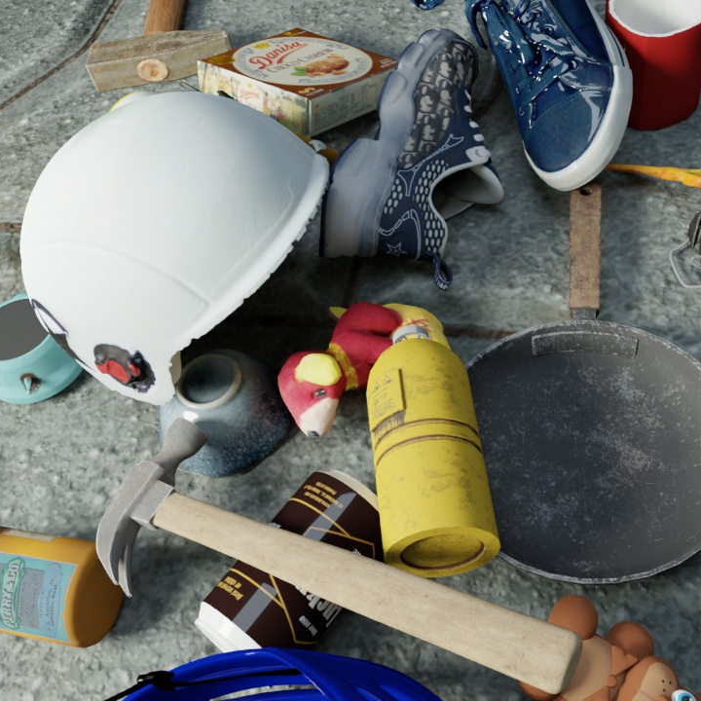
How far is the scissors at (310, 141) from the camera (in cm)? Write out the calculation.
Edges: (184, 79), (336, 161)
Physical size parallel to the image plane: about 14.7 cm
Size in the image = sqrt((336 - 184)^2 + (161 - 79)^2) = 173 px
Focal length: about 890 px
Distance from the camera = focal length * physical size / size in the image = 890 * 14.7 / 173 = 75.6 cm
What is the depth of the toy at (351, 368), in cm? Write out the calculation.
Edges: (289, 411), (432, 313)
Physical size parallel to the image plane: about 13.1 cm
Size in the image = sqrt((432 - 289)^2 + (411 - 313)^2) = 173 px
Distance from the camera = focal length * physical size / size in the image = 890 * 13.1 / 173 = 67.4 cm
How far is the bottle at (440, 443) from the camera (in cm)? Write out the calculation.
Edges: (415, 339), (445, 577)
Physical size parallel to the image plane: about 15.4 cm
Size in the image = sqrt((445 - 415)^2 + (577 - 339)^2) = 240 px
Distance from the camera = focal length * physical size / size in the image = 890 * 15.4 / 240 = 57.1 cm
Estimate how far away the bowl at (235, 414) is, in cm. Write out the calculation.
Edges: (159, 425), (294, 425)
Physical size parallel to the image plane: about 10.2 cm
Size in the image = 294 - 159 = 135 px
Distance from the camera = focal length * physical size / size in the image = 890 * 10.2 / 135 = 67.2 cm
